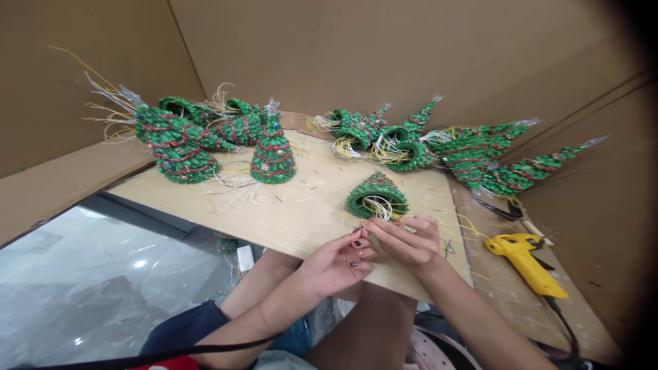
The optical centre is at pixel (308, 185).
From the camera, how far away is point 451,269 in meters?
0.230

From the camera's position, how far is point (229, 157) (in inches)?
15.76

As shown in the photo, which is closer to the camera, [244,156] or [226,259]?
[244,156]

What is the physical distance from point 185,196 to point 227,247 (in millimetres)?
681

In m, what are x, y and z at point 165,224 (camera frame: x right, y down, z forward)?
(-0.740, 0.270, 0.841)

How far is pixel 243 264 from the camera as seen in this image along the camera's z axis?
0.835 m

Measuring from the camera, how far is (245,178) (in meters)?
0.352

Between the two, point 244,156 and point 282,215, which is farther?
point 244,156

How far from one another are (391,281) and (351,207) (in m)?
0.156

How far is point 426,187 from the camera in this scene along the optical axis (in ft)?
1.380

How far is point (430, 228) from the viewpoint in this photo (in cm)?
18.4

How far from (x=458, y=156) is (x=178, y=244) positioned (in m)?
1.347

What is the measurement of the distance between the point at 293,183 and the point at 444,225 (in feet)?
1.097

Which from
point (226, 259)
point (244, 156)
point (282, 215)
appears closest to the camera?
point (282, 215)

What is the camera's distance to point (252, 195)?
32.5 centimetres

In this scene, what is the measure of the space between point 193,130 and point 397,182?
0.506 metres

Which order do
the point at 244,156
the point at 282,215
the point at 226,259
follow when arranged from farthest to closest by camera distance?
the point at 226,259
the point at 244,156
the point at 282,215

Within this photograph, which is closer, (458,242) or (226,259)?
(458,242)

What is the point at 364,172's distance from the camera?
42.6cm

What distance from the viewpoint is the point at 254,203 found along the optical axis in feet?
0.988

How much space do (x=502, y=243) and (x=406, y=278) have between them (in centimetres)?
20.1

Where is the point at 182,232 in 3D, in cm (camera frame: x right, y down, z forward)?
(-70.5, 34.9, 91.0)

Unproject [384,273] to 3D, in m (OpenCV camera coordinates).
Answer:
(0.118, 0.182, 0.254)
